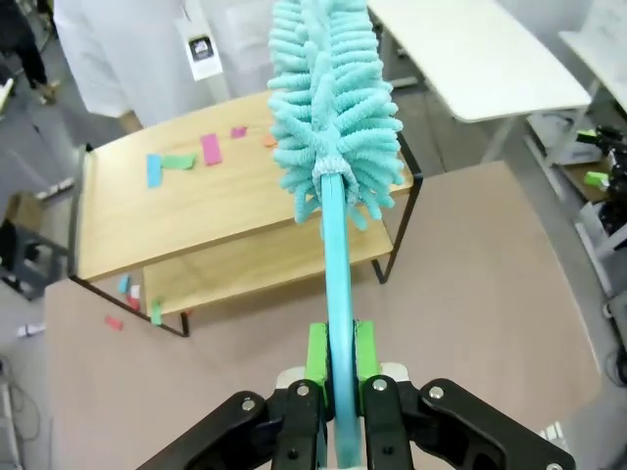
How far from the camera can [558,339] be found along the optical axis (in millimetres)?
596

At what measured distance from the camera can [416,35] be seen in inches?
40.07

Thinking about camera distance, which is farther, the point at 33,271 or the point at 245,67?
the point at 33,271

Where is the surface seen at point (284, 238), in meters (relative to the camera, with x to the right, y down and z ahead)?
(-0.051, -0.005, 0.550)

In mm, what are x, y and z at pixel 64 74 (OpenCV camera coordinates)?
(-2556, -1683, 2652)

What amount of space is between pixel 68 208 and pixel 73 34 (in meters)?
1.93

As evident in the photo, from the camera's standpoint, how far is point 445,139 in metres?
1.82

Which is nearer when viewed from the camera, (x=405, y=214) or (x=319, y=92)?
(x=319, y=92)

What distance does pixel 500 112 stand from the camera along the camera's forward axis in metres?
0.86

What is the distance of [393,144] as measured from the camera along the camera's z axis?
154 mm

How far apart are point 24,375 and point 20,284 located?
1.789ft

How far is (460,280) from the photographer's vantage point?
0.67 m

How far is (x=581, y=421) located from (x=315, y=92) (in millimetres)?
1871

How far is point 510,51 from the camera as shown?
0.99 meters

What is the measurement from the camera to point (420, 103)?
1.95 metres

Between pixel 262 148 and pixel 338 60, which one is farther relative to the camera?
pixel 262 148

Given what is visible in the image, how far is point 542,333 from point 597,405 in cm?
125.8

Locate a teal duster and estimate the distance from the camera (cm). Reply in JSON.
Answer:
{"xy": [332, 108], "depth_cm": 14.8}
